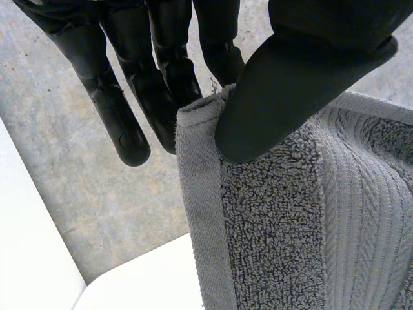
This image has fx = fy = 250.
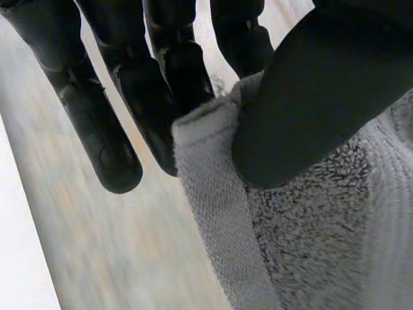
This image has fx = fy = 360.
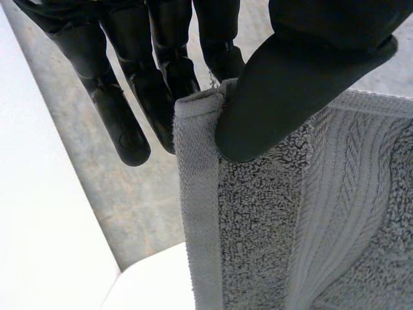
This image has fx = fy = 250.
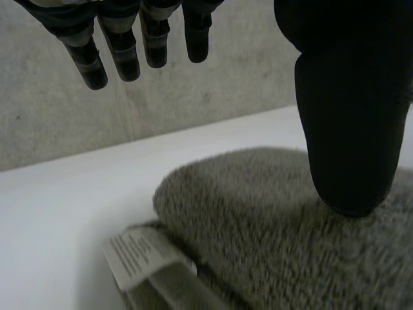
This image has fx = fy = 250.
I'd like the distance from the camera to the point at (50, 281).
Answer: 20.1 cm or so.
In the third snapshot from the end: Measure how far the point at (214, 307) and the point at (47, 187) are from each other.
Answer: That's roughly 36.2 cm.
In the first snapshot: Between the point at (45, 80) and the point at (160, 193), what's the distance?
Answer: roughly 39.2 cm
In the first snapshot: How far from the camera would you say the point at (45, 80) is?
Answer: That's 60.5 cm.
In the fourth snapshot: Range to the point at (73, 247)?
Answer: It's 24.3 cm away.
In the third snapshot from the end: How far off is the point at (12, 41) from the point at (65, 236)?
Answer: About 40.9 cm, straight-line.
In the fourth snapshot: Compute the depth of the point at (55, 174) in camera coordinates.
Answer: Roughly 45.9 cm.
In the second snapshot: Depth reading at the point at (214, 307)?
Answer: The depth is 55.7 cm.
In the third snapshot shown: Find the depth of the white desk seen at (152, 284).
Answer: Its depth is about 51.1 cm.
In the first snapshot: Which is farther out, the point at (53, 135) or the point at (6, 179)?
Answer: The point at (53, 135) is the more distant one.
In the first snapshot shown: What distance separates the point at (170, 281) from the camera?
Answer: 48.3 cm from the camera.
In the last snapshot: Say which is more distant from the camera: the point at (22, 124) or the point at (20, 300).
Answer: The more distant is the point at (22, 124).
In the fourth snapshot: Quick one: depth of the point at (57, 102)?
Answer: It's 53.2 cm away.
